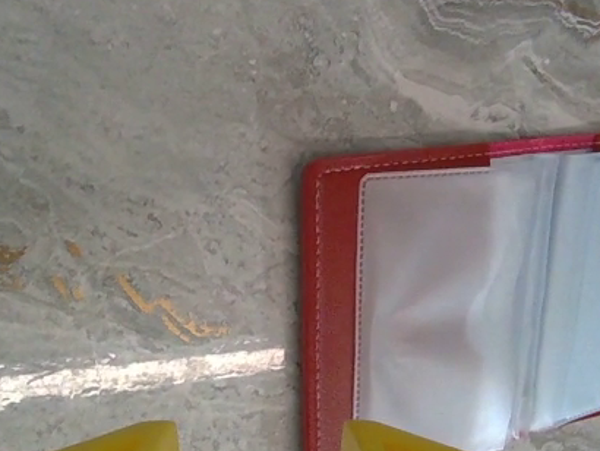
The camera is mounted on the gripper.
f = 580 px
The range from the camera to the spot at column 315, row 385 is 160 mm.
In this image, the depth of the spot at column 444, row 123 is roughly 163 mm.
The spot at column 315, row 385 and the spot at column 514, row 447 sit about 95 mm from each other.
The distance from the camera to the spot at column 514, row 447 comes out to 210 mm.
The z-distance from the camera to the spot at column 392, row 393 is 174 mm.
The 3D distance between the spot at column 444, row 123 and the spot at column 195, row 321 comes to 86 mm.
